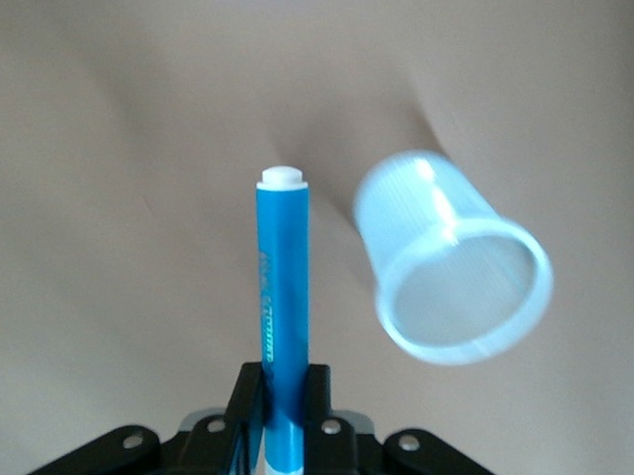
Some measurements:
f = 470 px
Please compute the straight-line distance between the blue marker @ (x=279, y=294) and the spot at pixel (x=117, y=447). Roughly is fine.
The distance is about 6 cm.

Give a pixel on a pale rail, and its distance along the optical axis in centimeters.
I don't see the pale rail anywhere in the frame.

